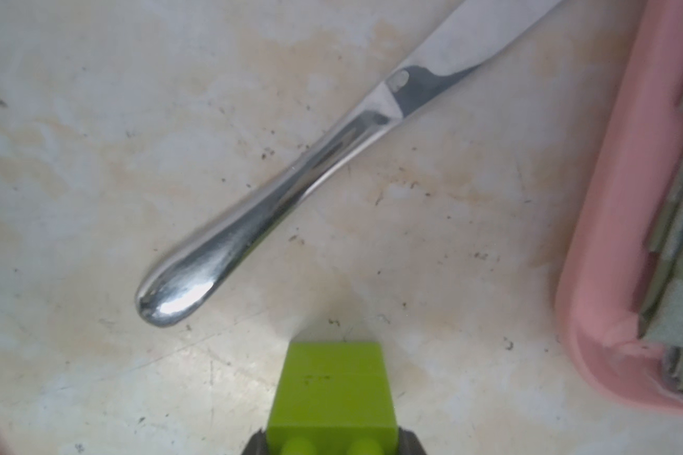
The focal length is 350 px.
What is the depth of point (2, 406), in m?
0.113
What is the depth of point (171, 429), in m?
0.116
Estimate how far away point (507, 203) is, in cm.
9.7
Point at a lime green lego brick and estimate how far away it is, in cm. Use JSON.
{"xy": [333, 428], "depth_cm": 8.2}
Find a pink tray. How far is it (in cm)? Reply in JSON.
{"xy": [617, 362], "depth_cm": 10.9}
